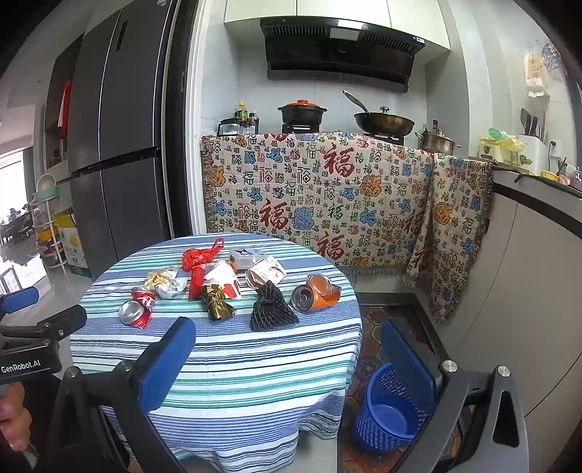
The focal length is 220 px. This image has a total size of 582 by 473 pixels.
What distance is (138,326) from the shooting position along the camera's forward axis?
0.331m

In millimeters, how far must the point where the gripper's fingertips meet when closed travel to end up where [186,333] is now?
60

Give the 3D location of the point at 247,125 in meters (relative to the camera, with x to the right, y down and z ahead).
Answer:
(-0.217, -0.684, 1.062)

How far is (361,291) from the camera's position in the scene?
1.067 m

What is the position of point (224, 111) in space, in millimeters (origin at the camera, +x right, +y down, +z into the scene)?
(-324, -734, 968)

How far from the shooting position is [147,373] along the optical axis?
63 millimetres

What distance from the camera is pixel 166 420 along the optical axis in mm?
193

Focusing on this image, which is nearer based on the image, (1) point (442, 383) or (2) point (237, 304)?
(1) point (442, 383)

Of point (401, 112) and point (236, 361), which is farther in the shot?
point (401, 112)

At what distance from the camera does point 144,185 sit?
82.7cm

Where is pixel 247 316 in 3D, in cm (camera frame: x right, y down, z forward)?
(-7.3, 12.1, 39.9)

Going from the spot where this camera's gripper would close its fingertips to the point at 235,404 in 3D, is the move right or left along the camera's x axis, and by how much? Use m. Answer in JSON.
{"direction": "left", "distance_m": 0.068}

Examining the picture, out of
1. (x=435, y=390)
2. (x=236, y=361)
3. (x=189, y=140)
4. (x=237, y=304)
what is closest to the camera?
(x=435, y=390)

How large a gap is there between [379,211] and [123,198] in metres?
1.189

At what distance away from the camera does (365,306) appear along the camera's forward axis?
3.631ft

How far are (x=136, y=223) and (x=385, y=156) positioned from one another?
1151 mm

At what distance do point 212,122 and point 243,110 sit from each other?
352 mm

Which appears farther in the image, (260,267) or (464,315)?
(464,315)

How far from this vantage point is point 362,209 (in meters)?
0.858

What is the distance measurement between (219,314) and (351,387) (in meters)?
0.617

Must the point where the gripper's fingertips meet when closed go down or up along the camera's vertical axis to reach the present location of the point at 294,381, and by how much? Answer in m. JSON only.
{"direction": "down", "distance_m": 0.146}

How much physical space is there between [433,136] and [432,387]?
1061mm

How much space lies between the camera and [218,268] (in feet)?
1.468

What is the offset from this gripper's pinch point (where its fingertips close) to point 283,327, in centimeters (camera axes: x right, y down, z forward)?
(-0.7, 9.7, 24.8)

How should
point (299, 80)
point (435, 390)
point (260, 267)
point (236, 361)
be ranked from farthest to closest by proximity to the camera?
point (299, 80), point (260, 267), point (236, 361), point (435, 390)

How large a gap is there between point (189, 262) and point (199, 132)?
572mm

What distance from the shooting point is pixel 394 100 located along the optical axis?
43.50 inches
